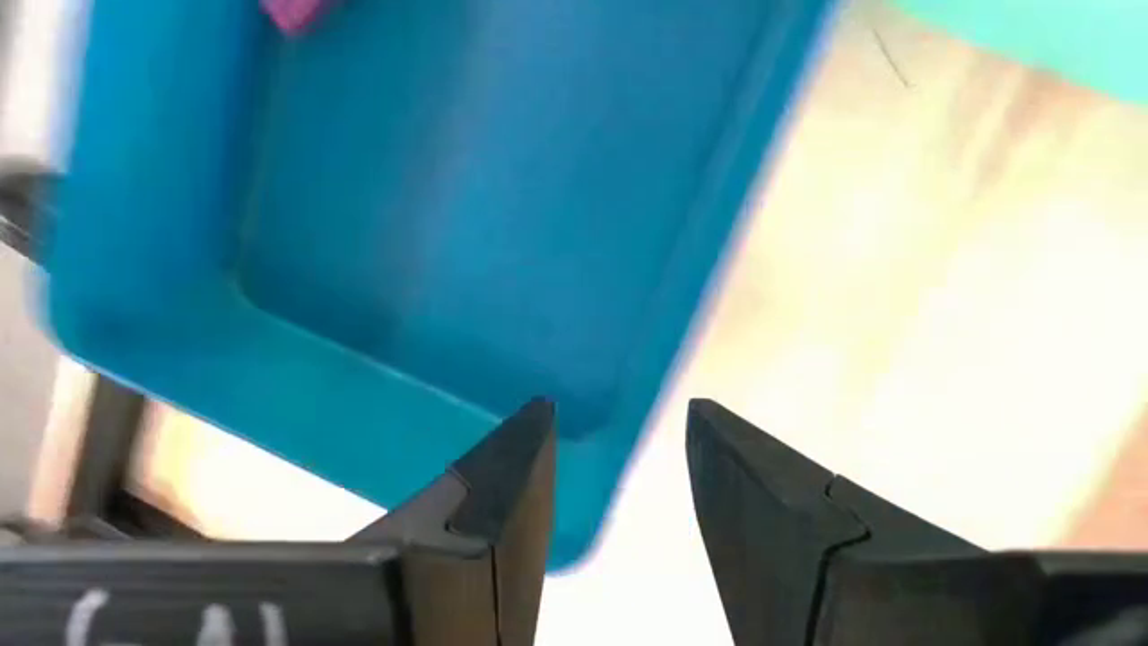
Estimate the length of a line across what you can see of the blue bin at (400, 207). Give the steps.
Real span ≈ 20.0 cm
Edges: (84, 70), (703, 288)
Span in the image = √((703 − 84)² + (288 − 70)²) = 656 px
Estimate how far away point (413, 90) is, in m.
0.214
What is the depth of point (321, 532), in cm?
25.2
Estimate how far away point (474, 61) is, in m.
0.207
